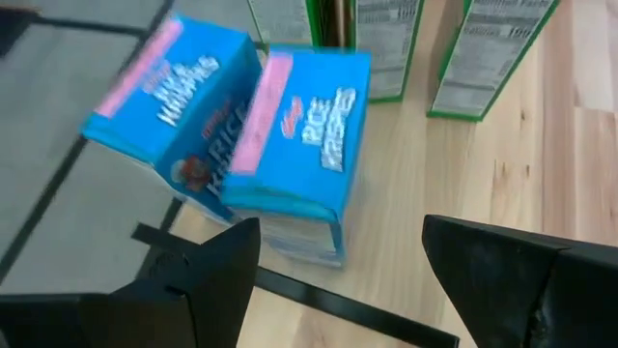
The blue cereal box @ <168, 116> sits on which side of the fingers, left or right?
I'm going with left.
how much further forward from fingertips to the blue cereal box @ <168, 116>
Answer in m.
About 0.031 m along the axis.
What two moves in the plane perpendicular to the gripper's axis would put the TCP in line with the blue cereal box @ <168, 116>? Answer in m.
Shift 0.069 m to the left and 0.035 m up.
